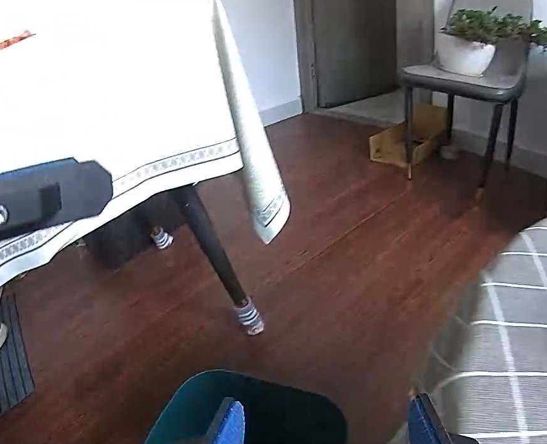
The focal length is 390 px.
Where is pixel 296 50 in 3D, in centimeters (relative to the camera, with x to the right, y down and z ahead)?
(11.1, -106.5, 223.0)

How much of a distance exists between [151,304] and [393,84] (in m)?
2.454

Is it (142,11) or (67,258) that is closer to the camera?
(142,11)

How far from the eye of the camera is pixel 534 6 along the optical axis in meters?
1.117

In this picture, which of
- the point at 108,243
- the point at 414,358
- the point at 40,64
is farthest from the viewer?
the point at 108,243

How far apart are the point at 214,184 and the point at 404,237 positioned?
2.765 ft

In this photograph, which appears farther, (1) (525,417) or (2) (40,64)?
(2) (40,64)

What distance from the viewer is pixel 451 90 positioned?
1170mm

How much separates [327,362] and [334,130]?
59.92 inches

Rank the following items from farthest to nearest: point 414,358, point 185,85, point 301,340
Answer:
1. point 301,340
2. point 414,358
3. point 185,85

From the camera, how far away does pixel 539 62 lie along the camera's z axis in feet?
3.919

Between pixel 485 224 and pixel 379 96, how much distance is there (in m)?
1.714

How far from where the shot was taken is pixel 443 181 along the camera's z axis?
1423mm

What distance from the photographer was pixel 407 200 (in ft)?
4.314

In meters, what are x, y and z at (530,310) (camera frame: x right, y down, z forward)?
(0.142, 0.044, 0.176)

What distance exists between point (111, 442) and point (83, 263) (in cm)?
77.1

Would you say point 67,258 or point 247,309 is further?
point 67,258

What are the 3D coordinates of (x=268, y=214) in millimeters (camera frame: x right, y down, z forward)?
(-9, -12, 653)

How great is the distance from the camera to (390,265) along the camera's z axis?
1027 millimetres

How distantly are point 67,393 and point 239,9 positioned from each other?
6.283ft

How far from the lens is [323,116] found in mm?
2323

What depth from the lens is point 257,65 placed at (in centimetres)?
209.7

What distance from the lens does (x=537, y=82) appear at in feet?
4.083
